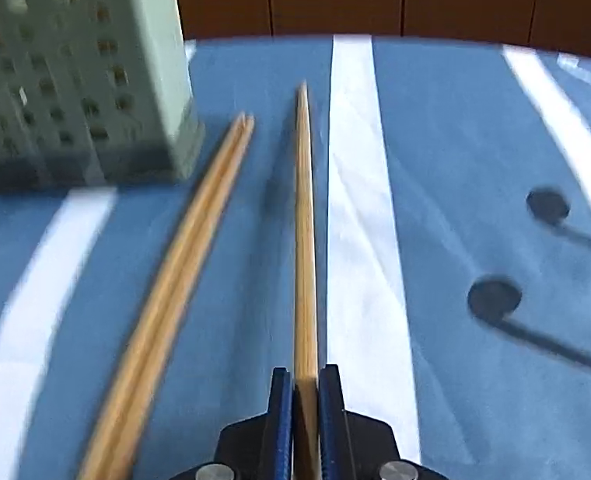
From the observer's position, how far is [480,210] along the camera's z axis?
20.2 cm

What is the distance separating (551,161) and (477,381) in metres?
0.14

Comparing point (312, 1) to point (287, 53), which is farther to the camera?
point (312, 1)

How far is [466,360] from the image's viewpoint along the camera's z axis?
0.491ft

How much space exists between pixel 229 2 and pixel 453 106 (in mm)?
1170

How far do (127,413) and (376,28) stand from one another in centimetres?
136.9

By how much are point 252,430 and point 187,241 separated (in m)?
0.11

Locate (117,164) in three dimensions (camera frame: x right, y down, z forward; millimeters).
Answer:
(-86, -37, 221)

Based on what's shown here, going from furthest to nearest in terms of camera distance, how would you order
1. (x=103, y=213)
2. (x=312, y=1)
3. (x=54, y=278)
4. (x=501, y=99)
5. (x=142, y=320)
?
(x=312, y=1), (x=501, y=99), (x=103, y=213), (x=54, y=278), (x=142, y=320)

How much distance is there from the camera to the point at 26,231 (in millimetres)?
210

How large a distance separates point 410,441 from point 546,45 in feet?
5.07

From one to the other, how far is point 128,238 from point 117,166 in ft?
0.14

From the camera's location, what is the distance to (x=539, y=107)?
0.878ft

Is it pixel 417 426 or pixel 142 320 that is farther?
pixel 142 320

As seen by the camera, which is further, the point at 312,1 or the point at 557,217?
the point at 312,1

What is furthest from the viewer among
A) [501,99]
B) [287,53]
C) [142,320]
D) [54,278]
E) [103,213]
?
[287,53]

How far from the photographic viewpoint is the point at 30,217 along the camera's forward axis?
0.715 ft

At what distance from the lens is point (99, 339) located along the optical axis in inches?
6.47

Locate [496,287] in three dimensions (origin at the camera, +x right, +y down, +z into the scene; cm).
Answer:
(7.6, 1.8, 17.1)

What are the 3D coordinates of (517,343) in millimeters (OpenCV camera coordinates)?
(77, 36, 152)

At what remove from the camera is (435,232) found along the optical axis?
0.634 ft

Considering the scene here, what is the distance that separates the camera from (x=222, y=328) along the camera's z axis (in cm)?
16.6

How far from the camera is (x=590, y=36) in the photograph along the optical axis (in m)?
1.24
